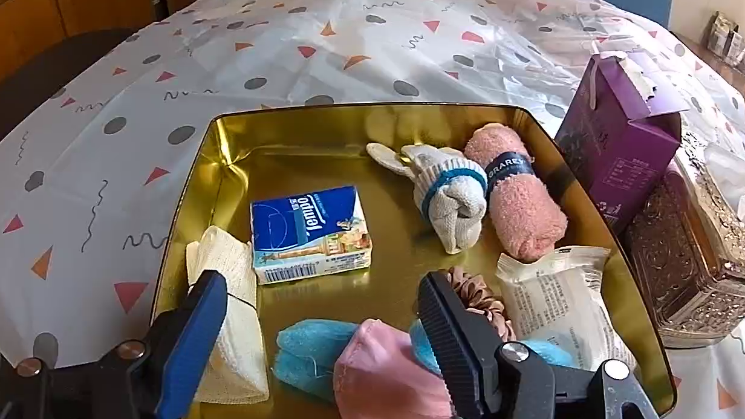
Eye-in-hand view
[request] Determine whether the Tempo tissue pack @ (309, 236) is narrower than 200 millimetres.
[reply] Yes.
[request] How far back from the lens is the white packet @ (557, 300) (mm)? No need to be exact. Write numbers in words.
[reply] One hundred seventy-four millimetres.
[request] What's the as-the-crow-flies distance from the cream cloth @ (234, 324) to the purple box @ (621, 142) (mm)? No need to be exact. Write numbers in words.
[reply] Two hundred sixty-seven millimetres.
[request] Which object, the pink mask @ (385, 384) or the gold tray @ (228, 142), has more distance to the camera?
[reply] The gold tray.
[request] Which one is closer up, the rolled grey sock @ (448, 194) or the cream cloth @ (234, 324)?
[reply] The cream cloth.
[request] What depth does the camera see the Tempo tissue pack @ (309, 236) at (mm)? No need to be exact. Write numbers in words.
[reply] Two hundred twenty-seven millimetres.
